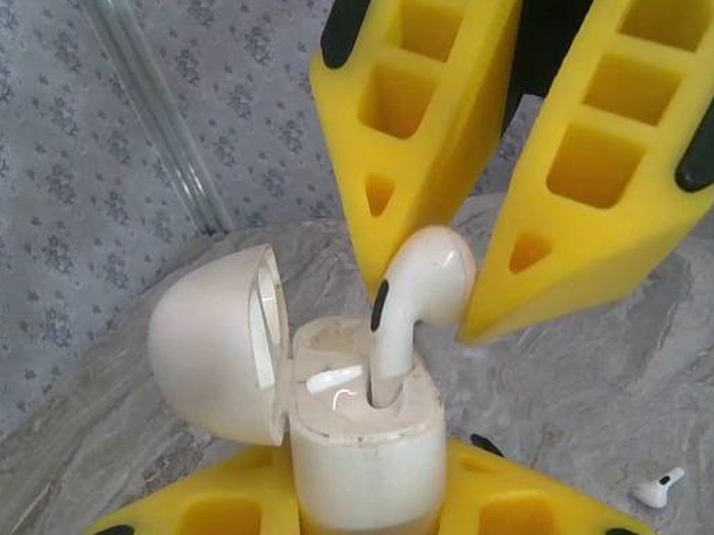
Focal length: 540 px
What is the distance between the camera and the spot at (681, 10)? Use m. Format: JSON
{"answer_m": 0.075}
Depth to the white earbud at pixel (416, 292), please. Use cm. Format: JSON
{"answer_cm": 7.5}
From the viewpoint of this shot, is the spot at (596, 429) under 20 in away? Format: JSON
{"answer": true}
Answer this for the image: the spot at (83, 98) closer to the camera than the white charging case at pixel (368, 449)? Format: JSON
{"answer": false}
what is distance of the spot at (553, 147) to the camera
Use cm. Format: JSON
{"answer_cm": 7.4}
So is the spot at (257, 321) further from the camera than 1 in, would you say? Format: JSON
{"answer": true}
